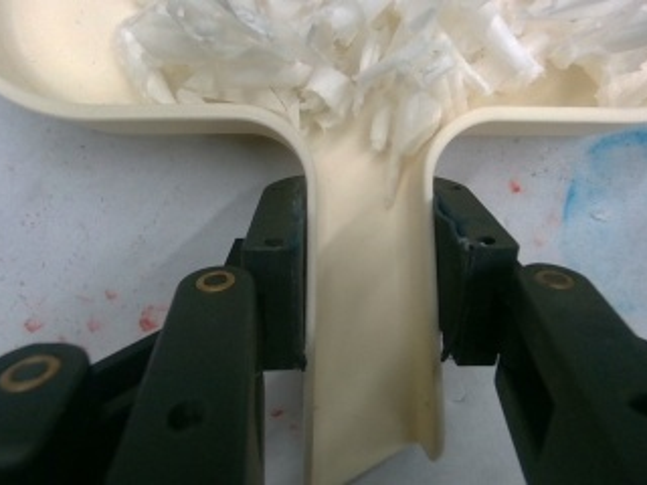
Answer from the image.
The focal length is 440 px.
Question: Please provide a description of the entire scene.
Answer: A dark two-fingered gripper is closed around the narrow, channel-shaped part of a cream-coloured plastic scoop. The wider part of the scoop holds a pile of white, translucent shreds. Beneath it is a pale surface marked with red specks and a blue smear.

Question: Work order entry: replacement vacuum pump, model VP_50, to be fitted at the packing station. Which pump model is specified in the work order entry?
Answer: VP_50

Question: Distance, the handle at (371, 322) to the spot at (342, 108)?
Answer: Somewhere around 1.9 in.

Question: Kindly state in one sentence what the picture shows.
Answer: The picture shows a robotic gripper holding a cream-coloured scoop that contains white shredded material above a stained pale surface.

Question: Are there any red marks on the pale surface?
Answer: Yes, there are.

